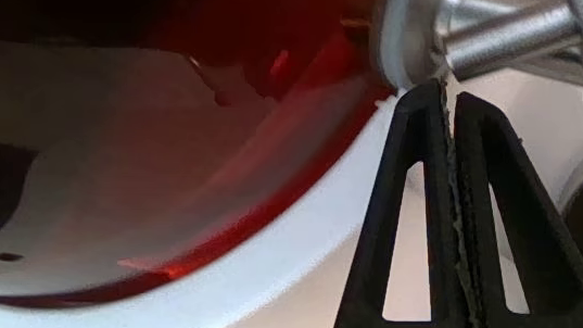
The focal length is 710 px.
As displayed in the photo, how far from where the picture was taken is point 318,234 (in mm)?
130

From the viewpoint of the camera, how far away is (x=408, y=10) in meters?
0.117

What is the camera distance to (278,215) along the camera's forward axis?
13.5cm

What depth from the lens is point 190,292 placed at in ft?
0.465

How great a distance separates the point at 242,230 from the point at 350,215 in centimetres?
2.3

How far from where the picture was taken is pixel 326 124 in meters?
0.128

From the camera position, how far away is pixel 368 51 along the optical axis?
0.123 m

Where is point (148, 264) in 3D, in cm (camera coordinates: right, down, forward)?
(-2.7, 2.0, 14.5)

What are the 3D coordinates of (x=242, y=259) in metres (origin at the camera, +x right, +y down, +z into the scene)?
(-0.009, 0.018, 0.138)

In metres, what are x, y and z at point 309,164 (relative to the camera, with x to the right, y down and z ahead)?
(0.004, 0.000, 0.132)

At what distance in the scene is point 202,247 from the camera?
0.143m

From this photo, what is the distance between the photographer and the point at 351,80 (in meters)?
0.126

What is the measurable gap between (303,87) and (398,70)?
1.7 centimetres

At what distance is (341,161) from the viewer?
5.14 inches
